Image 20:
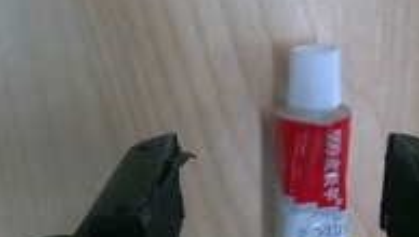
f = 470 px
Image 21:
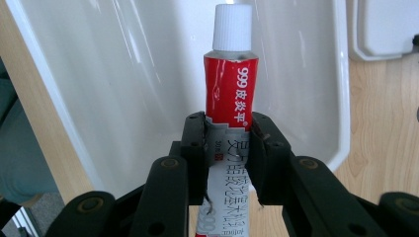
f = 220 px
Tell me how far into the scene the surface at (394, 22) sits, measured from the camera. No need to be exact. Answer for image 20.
14 cm

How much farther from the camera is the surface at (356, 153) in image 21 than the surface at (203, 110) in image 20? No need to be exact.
15 cm

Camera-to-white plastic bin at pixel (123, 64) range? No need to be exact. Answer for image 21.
24 cm

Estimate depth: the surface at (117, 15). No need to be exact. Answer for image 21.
23 cm

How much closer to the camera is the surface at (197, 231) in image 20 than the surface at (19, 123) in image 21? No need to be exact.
20 cm

